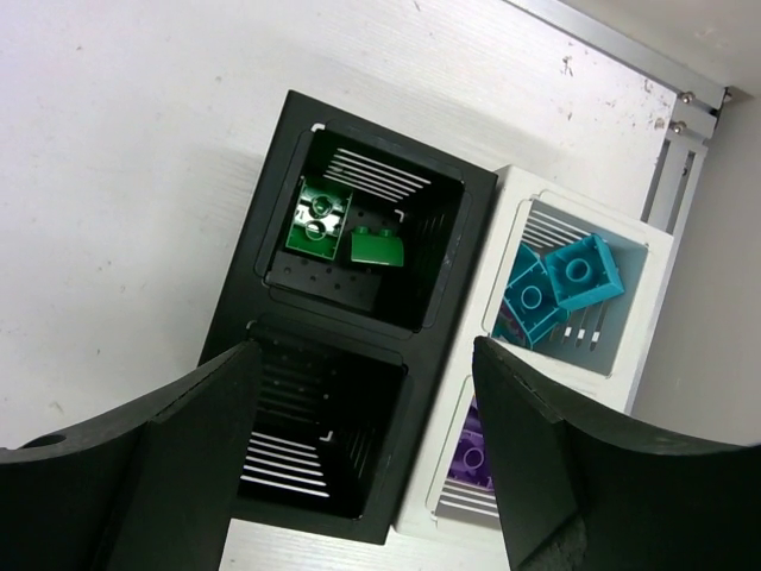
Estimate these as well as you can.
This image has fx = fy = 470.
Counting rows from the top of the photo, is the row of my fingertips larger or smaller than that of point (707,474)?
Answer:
smaller
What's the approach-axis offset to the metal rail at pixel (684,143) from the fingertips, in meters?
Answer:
around 0.301 meters
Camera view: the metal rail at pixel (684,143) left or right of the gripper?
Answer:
right
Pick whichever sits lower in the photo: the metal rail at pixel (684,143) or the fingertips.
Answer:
the fingertips
